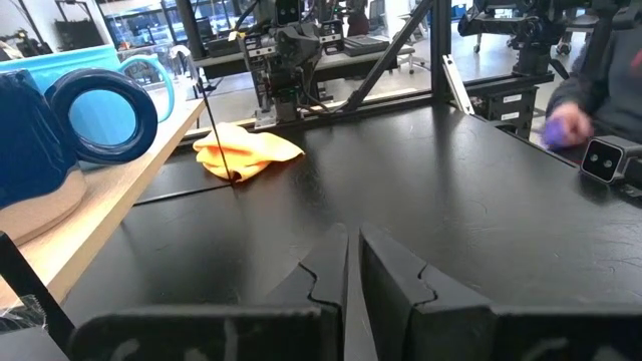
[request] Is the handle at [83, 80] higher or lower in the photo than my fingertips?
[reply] In the photo, the handle at [83, 80] appears higher than the fingertips.
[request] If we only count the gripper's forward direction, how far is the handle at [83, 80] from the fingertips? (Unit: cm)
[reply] Looks like 11.7 cm.
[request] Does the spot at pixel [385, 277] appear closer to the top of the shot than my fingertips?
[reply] No.
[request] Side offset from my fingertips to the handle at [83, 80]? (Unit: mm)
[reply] From here, 163 mm left.
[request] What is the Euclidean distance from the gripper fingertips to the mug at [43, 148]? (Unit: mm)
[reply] approx 189 mm
